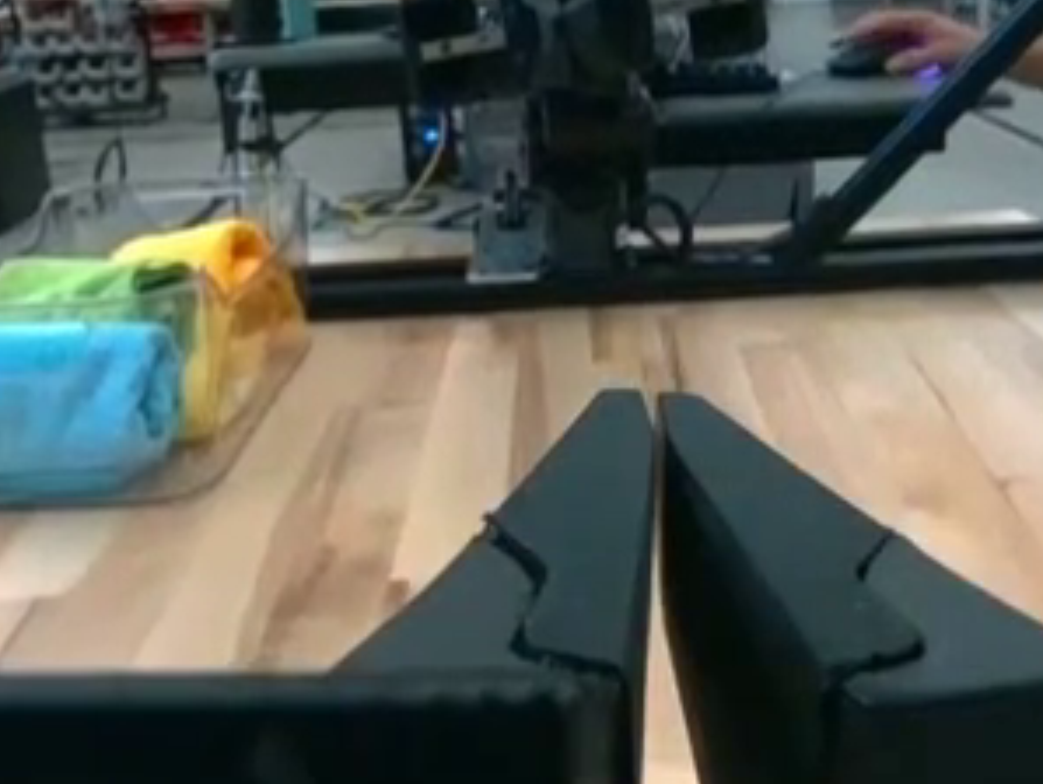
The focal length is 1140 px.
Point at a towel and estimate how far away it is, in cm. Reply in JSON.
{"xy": [40, 393], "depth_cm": 51.6}
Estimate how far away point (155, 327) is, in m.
0.54
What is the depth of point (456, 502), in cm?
49.9
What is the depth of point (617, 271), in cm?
72.8
